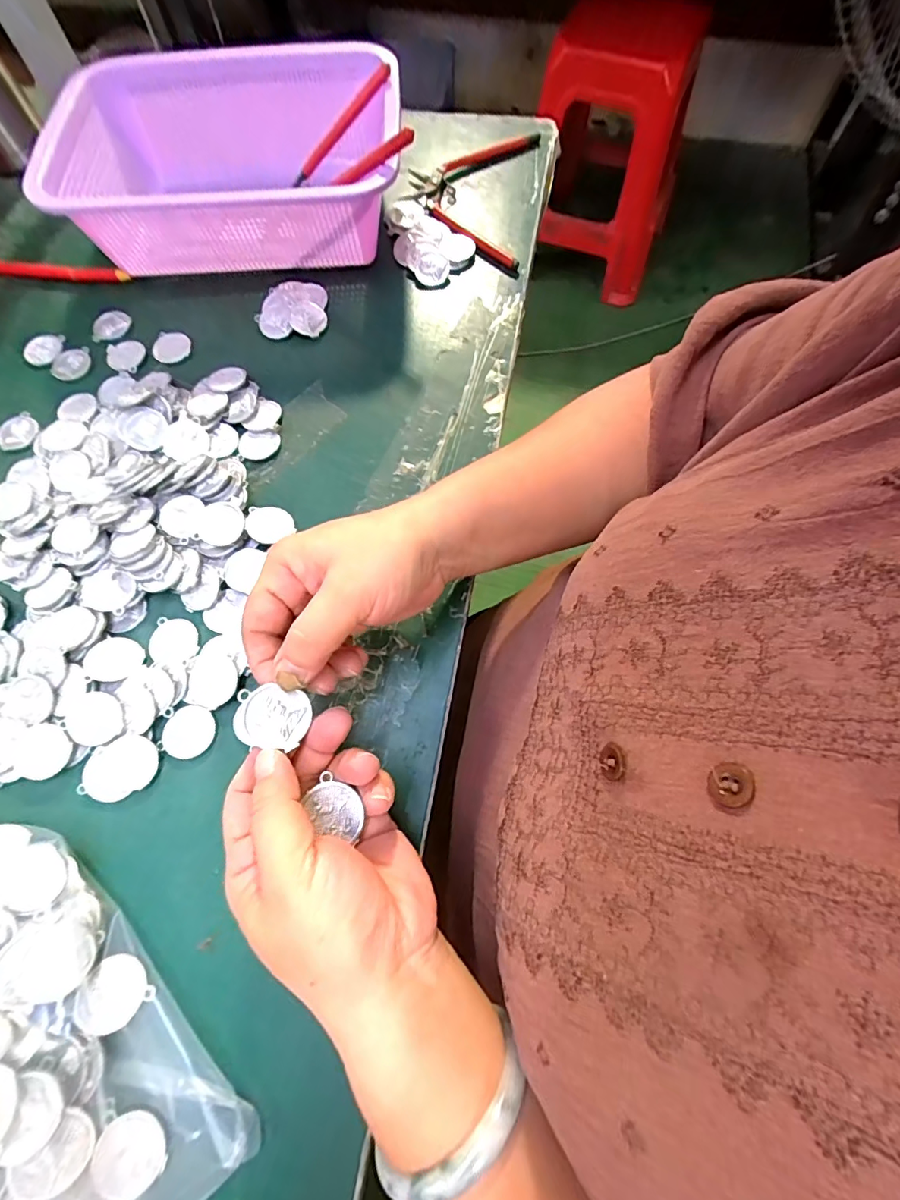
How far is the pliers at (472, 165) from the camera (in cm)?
43.0
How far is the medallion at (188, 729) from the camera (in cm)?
27.9
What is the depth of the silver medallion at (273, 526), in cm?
32.0
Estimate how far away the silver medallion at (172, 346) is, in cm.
38.3
